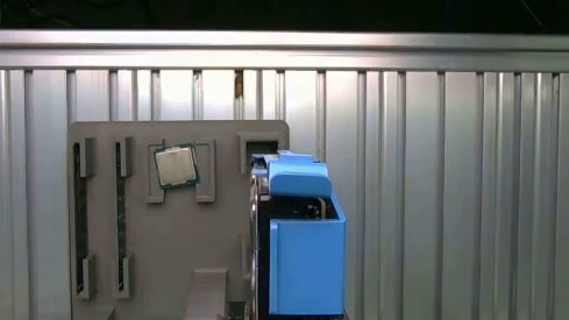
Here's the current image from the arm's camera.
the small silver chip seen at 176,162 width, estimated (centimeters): 3.5
